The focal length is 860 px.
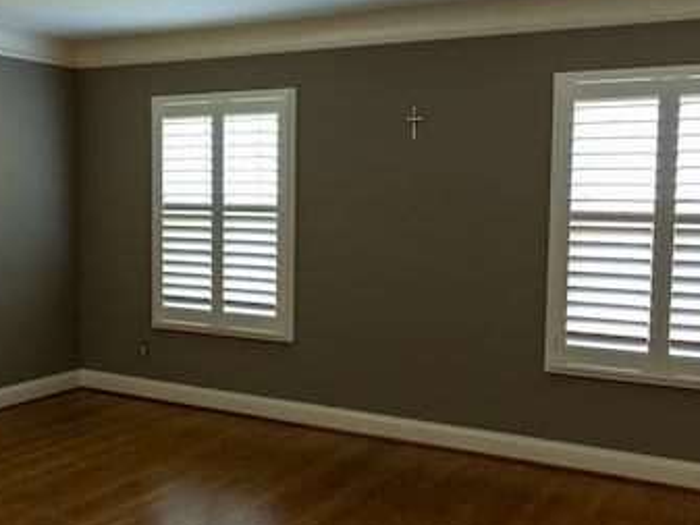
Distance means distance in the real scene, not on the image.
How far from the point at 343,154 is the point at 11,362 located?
8.43 feet

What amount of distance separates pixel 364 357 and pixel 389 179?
1.06m

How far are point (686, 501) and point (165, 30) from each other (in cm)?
394

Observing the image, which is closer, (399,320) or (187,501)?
(187,501)

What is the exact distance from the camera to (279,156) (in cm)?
525

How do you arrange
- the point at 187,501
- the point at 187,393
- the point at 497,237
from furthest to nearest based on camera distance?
the point at 187,393 > the point at 497,237 > the point at 187,501

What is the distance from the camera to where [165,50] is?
5.54m

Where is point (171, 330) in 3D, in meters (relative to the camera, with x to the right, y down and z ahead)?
(-1.21, 0.47, 5.72)

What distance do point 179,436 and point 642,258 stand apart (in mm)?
2683

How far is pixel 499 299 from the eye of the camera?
15.6 feet

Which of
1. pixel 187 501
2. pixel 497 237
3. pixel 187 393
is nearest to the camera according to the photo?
pixel 187 501

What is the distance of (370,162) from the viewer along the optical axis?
504 centimetres

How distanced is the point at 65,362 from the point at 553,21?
3.87 meters

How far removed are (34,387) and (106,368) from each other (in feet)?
1.81

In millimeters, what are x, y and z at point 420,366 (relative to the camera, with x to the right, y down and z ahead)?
(389, 589, 4986)

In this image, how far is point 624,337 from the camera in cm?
446

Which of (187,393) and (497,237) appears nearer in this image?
(497,237)

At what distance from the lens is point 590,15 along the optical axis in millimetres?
4456

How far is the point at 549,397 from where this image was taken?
185 inches

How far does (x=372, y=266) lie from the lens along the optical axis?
508cm

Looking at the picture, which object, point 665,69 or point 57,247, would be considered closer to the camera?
point 665,69

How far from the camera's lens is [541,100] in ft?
15.1

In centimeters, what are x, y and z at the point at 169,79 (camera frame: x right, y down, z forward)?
(-120, -122, 559)
